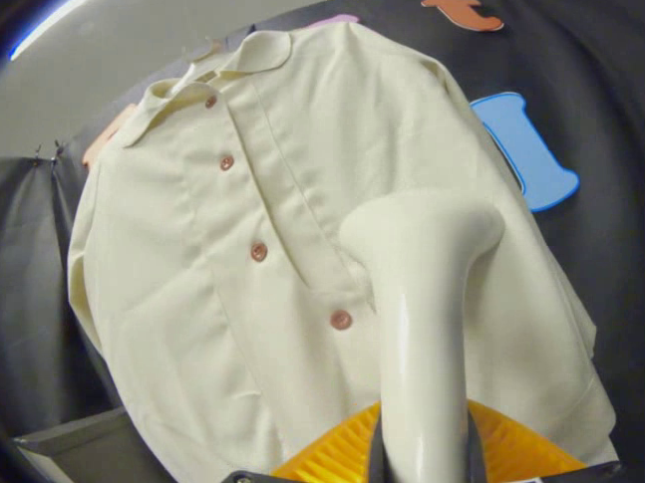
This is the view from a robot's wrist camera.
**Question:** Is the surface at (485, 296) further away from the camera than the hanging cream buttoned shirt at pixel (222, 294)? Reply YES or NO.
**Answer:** NO

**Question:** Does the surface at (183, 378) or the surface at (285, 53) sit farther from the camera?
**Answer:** the surface at (285, 53)

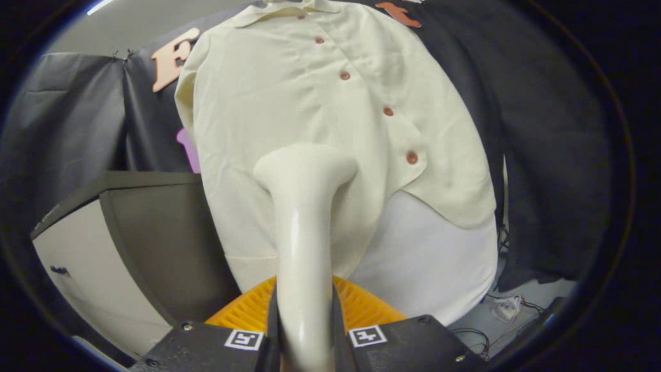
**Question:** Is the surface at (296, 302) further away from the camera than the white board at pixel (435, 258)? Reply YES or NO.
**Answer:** NO

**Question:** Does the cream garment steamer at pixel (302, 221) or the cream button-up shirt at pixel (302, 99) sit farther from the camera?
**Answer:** the cream button-up shirt

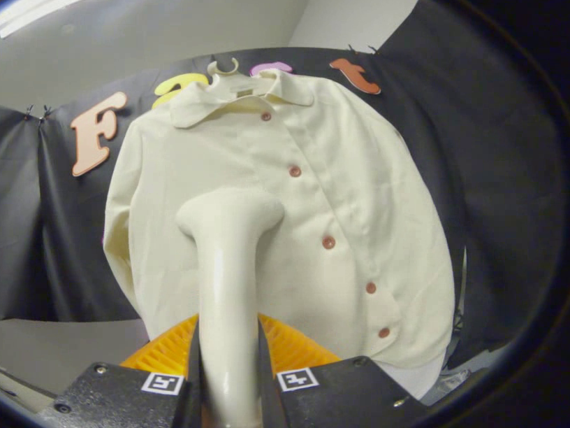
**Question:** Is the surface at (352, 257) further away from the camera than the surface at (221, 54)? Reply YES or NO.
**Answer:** NO

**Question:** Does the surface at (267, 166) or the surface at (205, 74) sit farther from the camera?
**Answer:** the surface at (205, 74)

